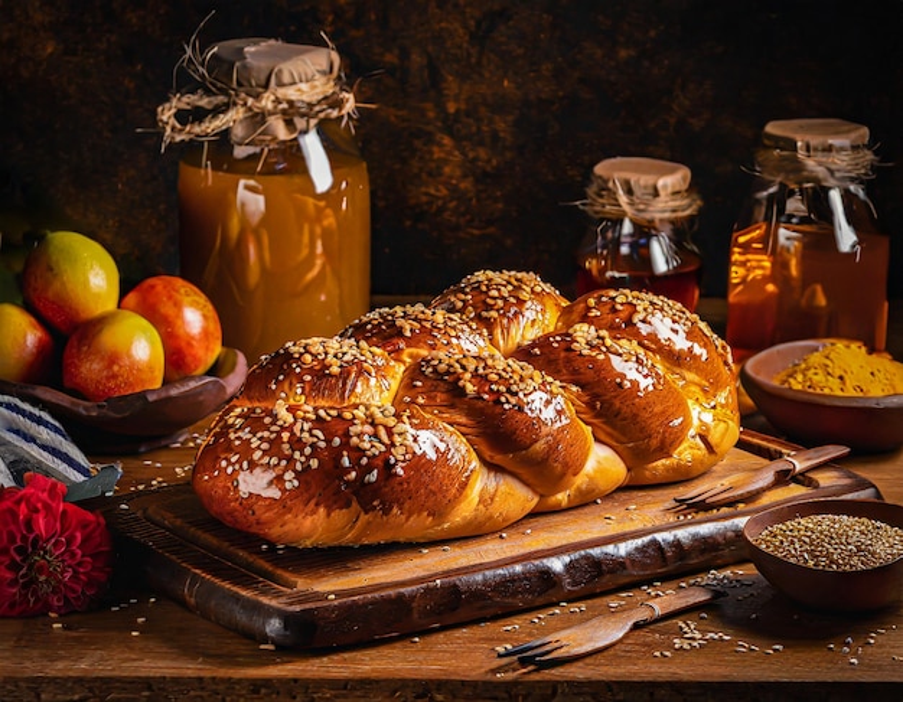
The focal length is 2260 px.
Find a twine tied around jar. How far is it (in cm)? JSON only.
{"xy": [256, 92], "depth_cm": 137.9}
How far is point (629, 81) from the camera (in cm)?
159.0
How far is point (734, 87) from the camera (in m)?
1.593
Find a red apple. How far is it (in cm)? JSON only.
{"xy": [179, 323], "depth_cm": 135.2}
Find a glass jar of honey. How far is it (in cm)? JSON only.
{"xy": [273, 192], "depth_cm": 139.9}
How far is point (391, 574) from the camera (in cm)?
111.3
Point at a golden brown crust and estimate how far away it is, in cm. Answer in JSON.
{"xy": [466, 414], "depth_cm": 114.8}
